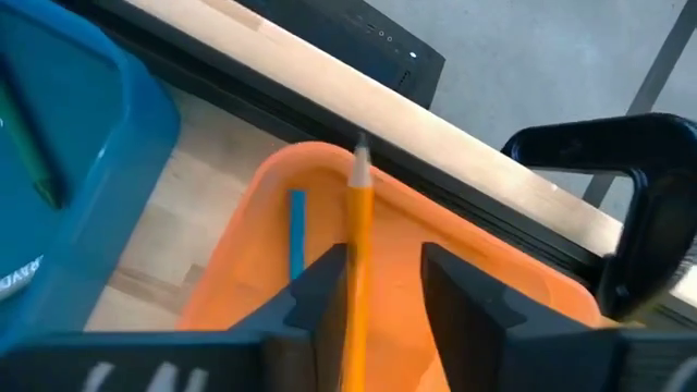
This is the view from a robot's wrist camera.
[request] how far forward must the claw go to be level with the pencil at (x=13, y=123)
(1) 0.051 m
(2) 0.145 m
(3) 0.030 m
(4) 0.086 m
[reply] 1
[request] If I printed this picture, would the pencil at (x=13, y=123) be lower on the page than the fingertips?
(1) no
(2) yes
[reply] 1
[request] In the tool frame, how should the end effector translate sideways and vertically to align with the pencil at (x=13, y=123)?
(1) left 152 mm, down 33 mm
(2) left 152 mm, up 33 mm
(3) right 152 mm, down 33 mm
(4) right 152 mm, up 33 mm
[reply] 2
